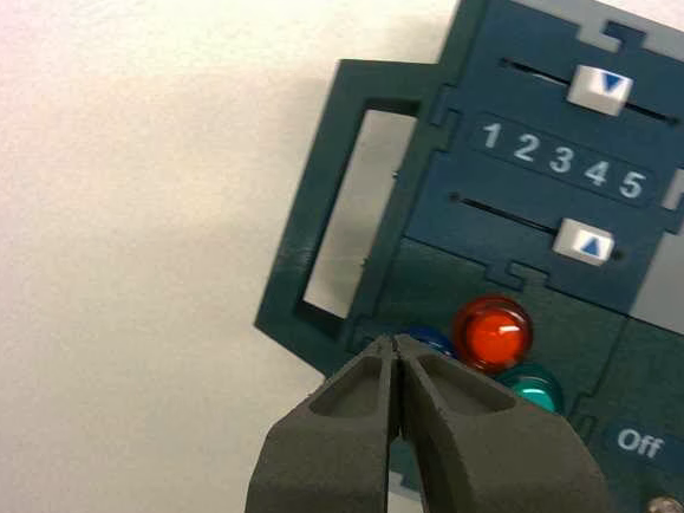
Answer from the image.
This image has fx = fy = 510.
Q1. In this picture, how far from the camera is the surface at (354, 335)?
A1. 220 millimetres

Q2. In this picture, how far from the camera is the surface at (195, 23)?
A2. 294 millimetres

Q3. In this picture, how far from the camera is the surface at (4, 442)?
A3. 342 millimetres

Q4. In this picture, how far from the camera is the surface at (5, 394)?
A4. 337 millimetres

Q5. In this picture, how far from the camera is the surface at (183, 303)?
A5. 318 millimetres

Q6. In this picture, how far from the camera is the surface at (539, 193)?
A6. 204 millimetres

